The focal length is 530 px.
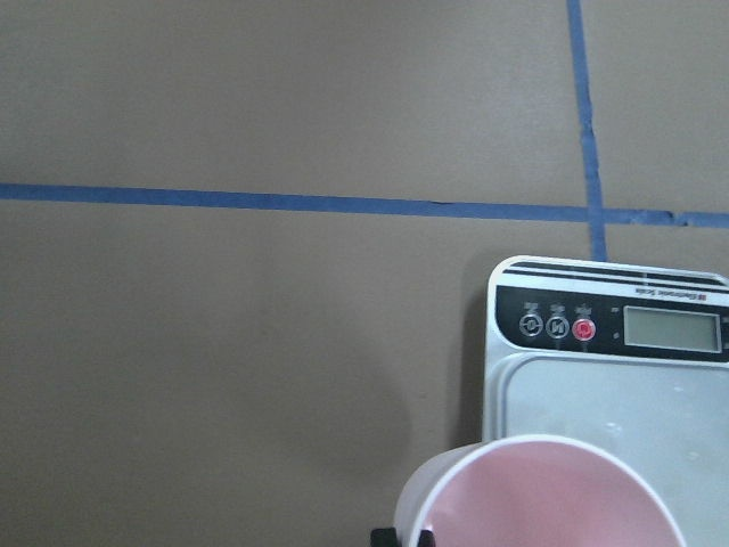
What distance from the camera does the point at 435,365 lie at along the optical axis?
30.1 cm

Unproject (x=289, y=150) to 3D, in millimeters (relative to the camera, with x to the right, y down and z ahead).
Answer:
(-46, -77, 327)

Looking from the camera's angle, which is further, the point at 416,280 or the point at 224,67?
the point at 224,67

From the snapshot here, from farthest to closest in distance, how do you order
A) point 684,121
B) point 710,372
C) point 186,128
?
point 684,121, point 186,128, point 710,372

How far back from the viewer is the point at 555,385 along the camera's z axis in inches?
10.62

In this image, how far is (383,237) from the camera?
12.48 inches

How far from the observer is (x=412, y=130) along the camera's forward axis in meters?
0.335

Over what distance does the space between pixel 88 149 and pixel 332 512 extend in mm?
253

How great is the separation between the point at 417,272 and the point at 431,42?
0.158m

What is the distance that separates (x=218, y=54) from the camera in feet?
1.114

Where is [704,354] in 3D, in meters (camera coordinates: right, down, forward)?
(0.187, 0.043, 0.291)

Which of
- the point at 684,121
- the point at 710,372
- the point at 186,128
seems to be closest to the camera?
the point at 710,372

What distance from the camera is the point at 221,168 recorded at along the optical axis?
1.054 feet

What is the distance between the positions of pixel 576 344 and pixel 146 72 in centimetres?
30.5

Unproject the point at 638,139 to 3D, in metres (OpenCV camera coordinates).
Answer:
(0.178, -0.089, 0.345)

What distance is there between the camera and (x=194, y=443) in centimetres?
28.4

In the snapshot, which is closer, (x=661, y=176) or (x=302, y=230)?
(x=302, y=230)

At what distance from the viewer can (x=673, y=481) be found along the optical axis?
10.35 inches

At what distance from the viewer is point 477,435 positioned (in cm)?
29.4

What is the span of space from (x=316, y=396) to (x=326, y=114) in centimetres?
17.3

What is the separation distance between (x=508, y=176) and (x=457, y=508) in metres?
0.199

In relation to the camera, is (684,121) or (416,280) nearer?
(416,280)

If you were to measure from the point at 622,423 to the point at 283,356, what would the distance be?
0.181 m
